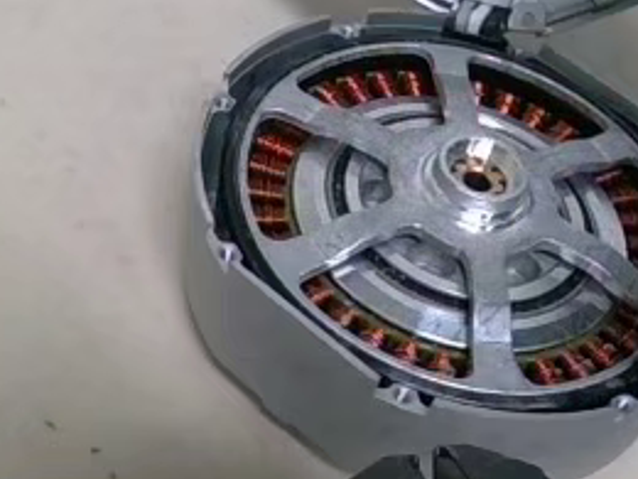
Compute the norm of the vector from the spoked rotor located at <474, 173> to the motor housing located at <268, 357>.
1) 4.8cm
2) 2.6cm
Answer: 1)
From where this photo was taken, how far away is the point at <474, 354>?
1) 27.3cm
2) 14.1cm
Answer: 2)
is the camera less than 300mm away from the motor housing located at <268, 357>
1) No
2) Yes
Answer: 2)
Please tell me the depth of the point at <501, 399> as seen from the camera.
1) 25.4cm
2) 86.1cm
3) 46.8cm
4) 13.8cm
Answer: 4)
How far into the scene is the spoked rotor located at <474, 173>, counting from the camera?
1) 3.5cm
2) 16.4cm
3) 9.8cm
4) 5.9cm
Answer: 2)
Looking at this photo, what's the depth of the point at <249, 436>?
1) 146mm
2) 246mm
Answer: 1)
